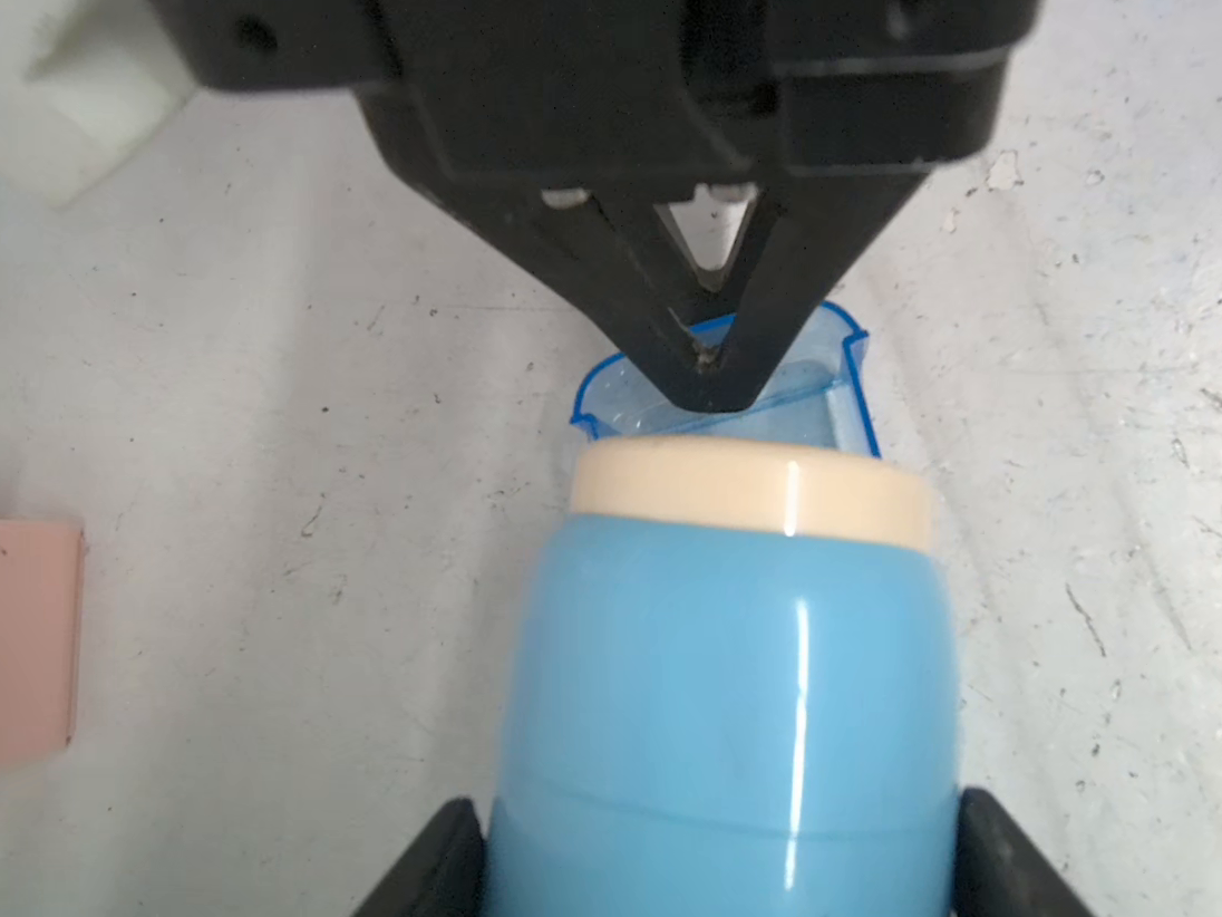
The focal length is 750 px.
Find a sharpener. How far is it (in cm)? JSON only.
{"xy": [725, 711], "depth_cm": 7.3}
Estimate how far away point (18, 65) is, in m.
0.089
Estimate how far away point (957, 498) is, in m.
0.151
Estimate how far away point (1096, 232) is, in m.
0.157
